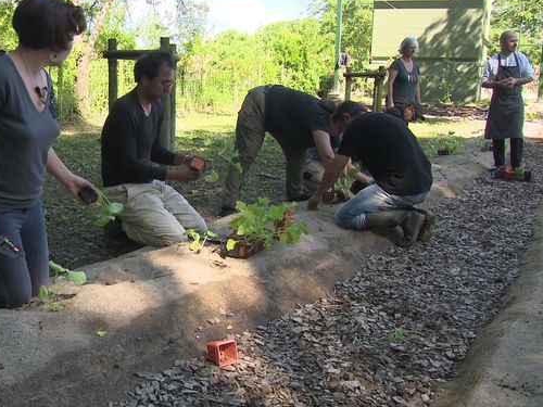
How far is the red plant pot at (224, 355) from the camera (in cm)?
276.2
